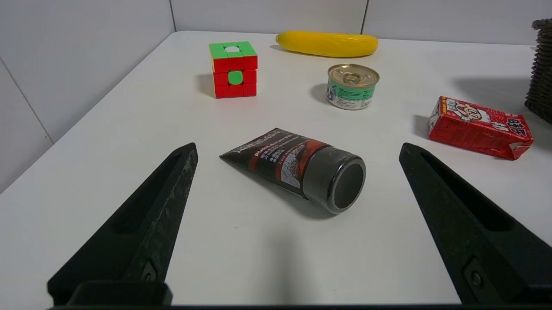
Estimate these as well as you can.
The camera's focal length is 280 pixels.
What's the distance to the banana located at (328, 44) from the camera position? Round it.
48 cm or so.
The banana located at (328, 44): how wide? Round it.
Best guess: 4 cm.
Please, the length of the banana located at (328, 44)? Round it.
Roughly 18 cm.
